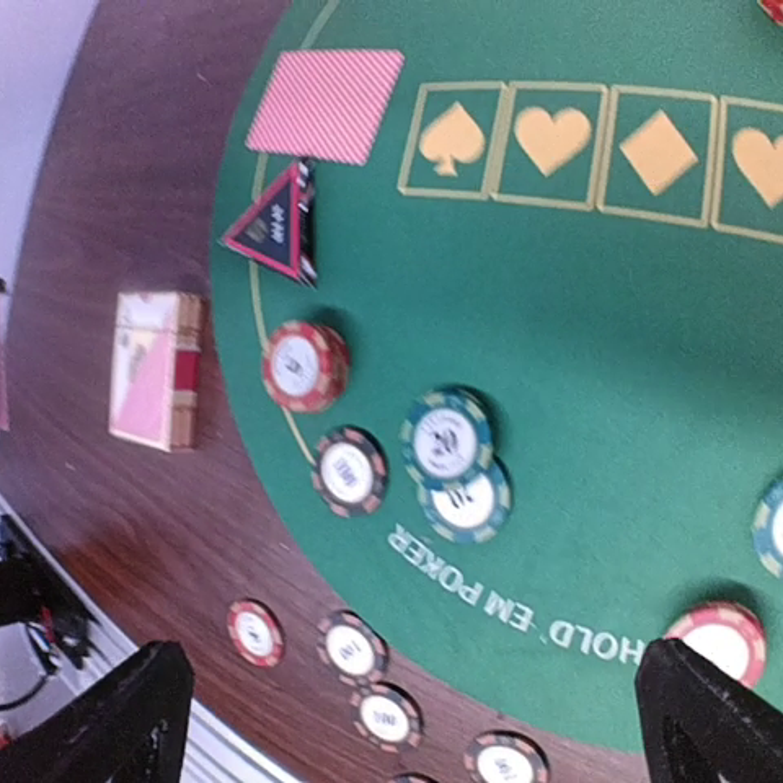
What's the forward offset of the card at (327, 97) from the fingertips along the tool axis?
Looks like 24.1 centimeters.

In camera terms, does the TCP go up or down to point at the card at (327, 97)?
Needs to go up.

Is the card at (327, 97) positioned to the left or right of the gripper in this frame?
Going by the photo, left.

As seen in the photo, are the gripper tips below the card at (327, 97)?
Yes.

